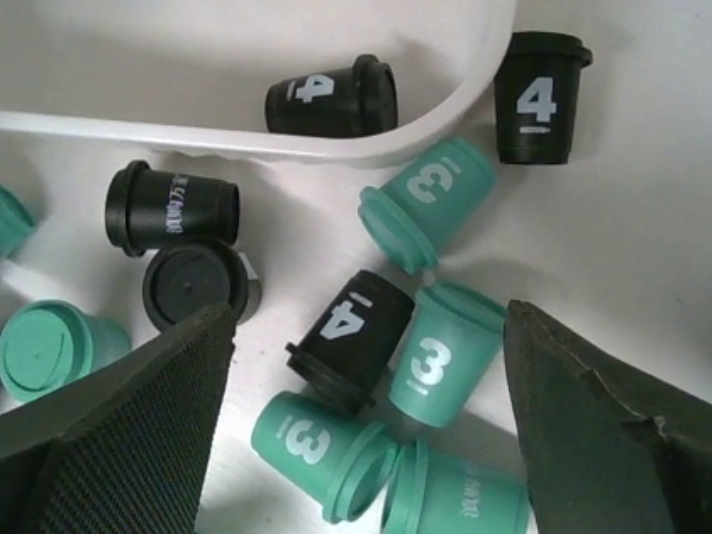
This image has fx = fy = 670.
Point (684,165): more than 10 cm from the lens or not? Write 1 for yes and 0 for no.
1
